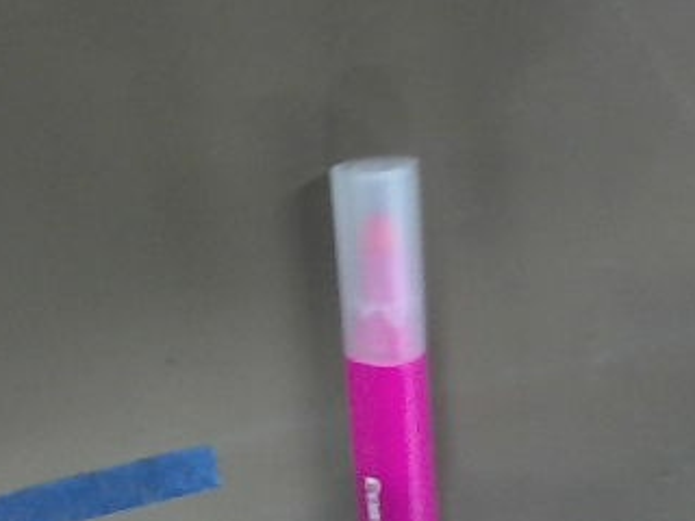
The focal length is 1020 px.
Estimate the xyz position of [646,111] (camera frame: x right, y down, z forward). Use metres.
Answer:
(0.053, -0.027, 0.181)

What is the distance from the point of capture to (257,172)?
18.7 cm

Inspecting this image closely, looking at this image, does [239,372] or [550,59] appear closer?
[550,59]

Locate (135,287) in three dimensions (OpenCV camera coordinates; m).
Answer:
(-0.041, 0.005, 0.197)

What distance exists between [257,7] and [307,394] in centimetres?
7.6

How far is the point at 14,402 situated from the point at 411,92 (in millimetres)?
102

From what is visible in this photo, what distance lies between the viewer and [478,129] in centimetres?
18.3

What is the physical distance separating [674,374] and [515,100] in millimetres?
64

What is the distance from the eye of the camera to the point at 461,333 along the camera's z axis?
19.8cm

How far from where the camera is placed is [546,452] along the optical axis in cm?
20.7

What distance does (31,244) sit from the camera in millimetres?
194

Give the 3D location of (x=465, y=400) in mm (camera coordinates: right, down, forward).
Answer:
(23, 28, 203)

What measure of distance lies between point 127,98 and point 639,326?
106mm

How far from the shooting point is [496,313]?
19.6 centimetres

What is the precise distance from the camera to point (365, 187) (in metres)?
0.178

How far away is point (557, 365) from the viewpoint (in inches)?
7.88

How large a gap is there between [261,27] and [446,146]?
0.039m

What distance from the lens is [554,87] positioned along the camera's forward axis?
0.180 m

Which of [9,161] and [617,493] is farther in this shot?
[617,493]

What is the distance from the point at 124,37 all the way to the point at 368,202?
52 millimetres

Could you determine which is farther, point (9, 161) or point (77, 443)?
point (77, 443)
